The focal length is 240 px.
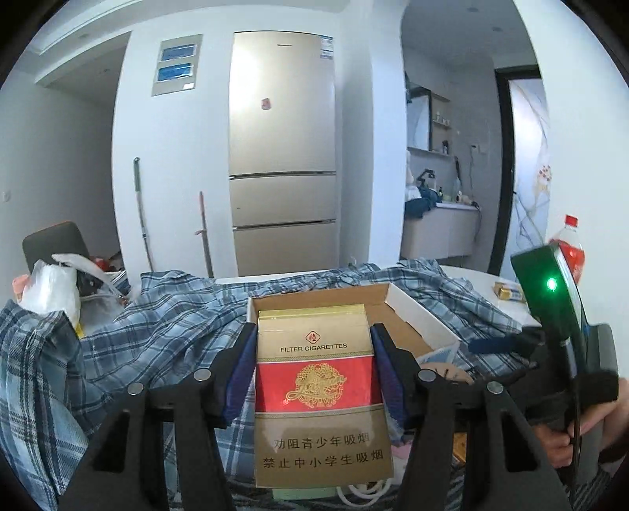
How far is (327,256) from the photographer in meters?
1.285

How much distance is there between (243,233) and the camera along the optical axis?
113.5 cm

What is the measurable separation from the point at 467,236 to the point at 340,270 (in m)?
1.614

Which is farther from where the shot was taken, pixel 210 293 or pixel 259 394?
pixel 210 293

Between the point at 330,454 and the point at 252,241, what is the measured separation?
114.3cm

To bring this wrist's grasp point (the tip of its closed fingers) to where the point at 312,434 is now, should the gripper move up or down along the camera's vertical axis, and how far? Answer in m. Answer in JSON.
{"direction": "down", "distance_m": 0.036}

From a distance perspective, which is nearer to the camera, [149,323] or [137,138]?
[149,323]

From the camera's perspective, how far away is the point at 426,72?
4.913 feet

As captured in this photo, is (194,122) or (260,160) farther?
(194,122)

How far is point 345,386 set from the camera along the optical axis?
9.7 centimetres

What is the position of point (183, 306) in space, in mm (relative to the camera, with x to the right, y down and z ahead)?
(-217, 67, 355)

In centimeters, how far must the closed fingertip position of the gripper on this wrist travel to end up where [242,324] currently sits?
25.5

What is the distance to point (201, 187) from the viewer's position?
4.673 ft

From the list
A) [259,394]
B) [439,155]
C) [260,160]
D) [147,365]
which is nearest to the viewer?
[259,394]

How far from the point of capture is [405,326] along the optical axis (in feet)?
1.157

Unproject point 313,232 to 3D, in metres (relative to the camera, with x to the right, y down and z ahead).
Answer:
(-0.004, -0.169, 1.225)

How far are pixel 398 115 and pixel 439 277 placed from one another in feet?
4.055

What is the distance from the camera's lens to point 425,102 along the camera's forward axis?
1.652 meters

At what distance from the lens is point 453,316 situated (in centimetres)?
36.0

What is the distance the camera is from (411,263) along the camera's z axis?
0.591 meters

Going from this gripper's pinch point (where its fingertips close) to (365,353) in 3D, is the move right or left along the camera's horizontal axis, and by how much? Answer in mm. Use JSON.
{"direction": "right", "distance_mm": 24}

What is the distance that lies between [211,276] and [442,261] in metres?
1.807

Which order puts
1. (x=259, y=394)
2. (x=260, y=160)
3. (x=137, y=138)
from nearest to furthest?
(x=259, y=394), (x=260, y=160), (x=137, y=138)

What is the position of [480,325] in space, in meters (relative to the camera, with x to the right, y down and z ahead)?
(0.271, 0.097, 0.316)

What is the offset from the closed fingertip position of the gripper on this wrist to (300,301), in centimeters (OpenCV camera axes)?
(-2.1, 2.2, 24.6)

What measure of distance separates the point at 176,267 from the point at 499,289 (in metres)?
1.799

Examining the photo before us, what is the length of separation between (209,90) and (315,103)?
0.826 metres
